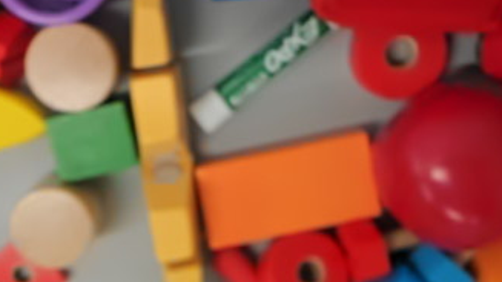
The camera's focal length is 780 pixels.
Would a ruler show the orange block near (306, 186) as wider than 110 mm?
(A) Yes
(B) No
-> B
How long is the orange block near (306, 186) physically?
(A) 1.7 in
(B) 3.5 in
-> B
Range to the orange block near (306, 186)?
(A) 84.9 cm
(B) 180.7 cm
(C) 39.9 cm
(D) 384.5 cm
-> C
